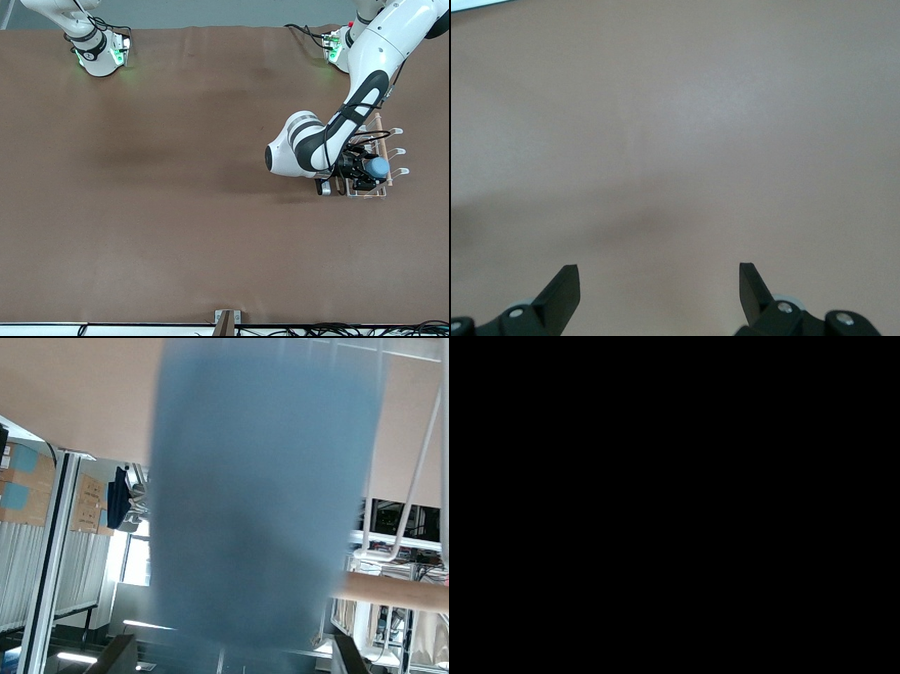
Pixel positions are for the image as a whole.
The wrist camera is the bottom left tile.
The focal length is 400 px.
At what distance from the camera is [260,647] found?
0.14 meters

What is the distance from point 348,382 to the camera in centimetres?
12.1

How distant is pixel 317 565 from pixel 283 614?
0.02 m

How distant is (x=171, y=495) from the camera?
13.4cm

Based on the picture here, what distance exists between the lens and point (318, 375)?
0.12 metres

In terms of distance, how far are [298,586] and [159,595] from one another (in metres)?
0.05

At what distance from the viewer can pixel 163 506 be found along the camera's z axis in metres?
0.14

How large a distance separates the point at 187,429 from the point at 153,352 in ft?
0.85

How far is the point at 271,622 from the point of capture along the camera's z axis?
0.14 m

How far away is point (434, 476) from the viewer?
0.59 m

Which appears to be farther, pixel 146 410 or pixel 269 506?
pixel 146 410

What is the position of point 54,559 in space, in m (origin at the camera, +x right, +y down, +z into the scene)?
(-0.363, 0.115, 0.881)

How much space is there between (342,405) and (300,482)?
0.090 feet

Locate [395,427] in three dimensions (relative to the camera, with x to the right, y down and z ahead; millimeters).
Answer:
(188, -87, 424)

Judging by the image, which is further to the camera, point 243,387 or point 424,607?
point 424,607

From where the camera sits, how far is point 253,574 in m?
0.14

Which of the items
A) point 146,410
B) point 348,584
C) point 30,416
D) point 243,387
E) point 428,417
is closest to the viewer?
point 243,387
